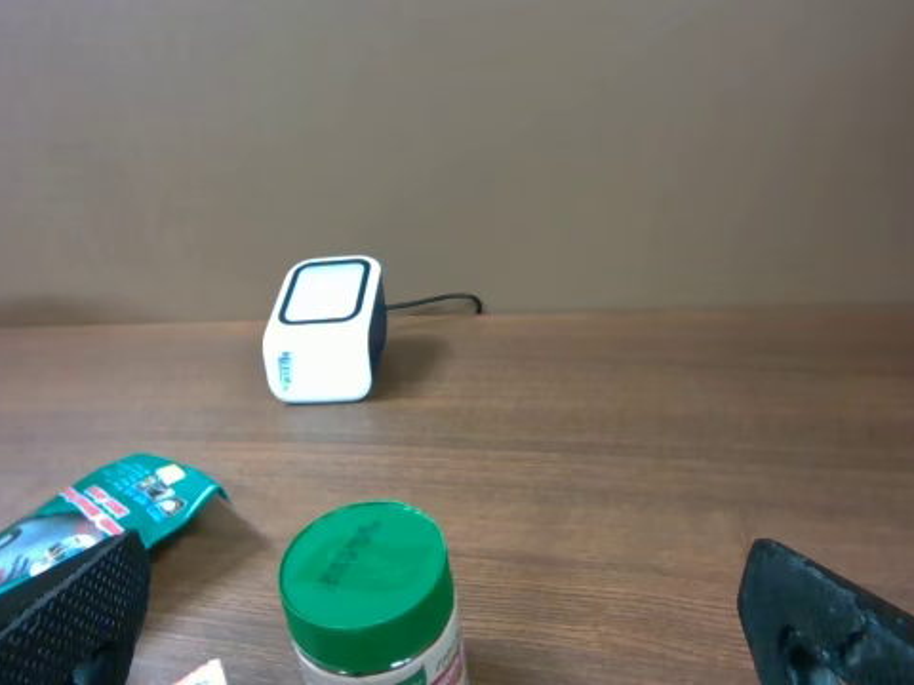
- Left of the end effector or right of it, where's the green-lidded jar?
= left
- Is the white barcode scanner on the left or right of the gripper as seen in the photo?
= left
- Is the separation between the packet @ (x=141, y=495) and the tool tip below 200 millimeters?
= no
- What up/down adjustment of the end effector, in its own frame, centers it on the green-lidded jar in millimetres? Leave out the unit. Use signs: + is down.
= 103
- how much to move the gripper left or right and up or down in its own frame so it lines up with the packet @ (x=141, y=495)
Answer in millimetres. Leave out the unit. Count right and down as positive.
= -183, 167
